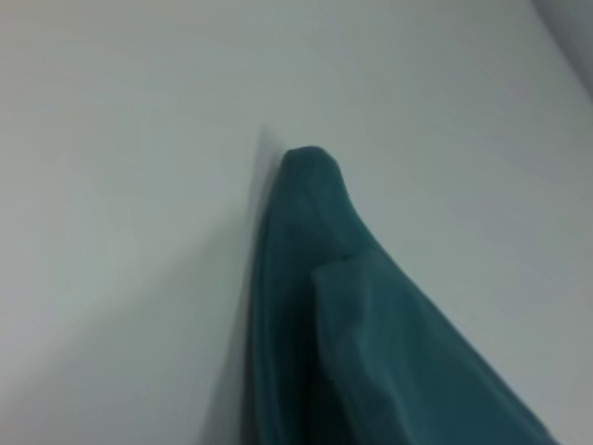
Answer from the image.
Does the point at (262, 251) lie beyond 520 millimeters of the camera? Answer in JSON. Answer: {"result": false}
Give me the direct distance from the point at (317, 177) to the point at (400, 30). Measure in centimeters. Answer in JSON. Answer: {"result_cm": 21.0}
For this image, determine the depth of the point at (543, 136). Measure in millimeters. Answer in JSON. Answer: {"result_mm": 689}
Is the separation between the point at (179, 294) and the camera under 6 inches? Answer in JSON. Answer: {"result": false}
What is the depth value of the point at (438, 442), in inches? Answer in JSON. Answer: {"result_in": 12.3}
